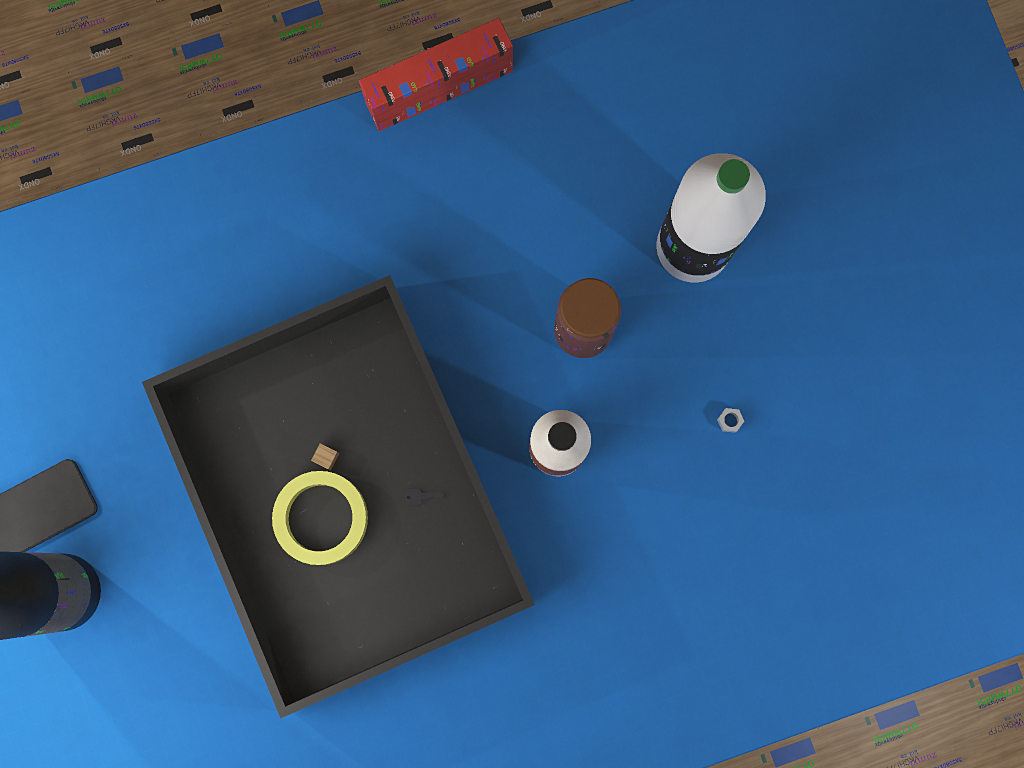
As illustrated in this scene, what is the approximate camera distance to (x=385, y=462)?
166.7 centimetres

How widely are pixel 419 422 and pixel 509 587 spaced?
216mm

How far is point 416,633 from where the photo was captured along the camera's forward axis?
164.3 centimetres

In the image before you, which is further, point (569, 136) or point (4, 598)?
point (569, 136)

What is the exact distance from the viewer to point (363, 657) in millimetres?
1639

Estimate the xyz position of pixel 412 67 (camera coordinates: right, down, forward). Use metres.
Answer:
(-0.113, -0.359, 1.641)

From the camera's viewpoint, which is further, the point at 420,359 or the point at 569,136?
the point at 569,136

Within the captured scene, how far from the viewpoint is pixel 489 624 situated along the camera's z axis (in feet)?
5.161

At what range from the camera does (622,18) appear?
5.704 ft

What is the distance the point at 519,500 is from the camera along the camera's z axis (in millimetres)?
1665

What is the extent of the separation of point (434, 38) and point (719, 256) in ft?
4.000

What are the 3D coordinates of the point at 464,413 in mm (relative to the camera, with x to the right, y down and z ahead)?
(-55, 34, 1678)

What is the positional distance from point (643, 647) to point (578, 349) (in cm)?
34.7

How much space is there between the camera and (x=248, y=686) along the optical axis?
1638 mm

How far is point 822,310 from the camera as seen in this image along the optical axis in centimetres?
169.3

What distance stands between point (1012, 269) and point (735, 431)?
1.257 feet

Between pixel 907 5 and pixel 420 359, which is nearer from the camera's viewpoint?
pixel 420 359
